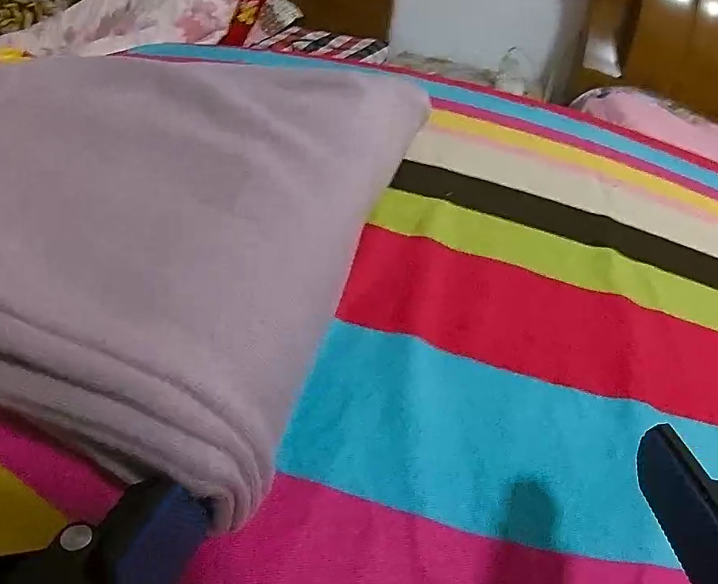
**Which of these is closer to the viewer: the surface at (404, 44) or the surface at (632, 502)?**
The nearer one is the surface at (632, 502).

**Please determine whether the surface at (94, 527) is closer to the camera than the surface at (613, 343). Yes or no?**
yes

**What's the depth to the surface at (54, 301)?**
Close to 10.8 cm.

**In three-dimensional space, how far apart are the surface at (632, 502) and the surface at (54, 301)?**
Estimated: 16.6 cm.

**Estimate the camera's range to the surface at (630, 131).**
Depth: 47.1 cm.

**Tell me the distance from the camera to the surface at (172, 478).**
It's 9.3 cm away.

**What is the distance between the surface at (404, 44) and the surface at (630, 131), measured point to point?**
Around 121.6 cm, point to point.

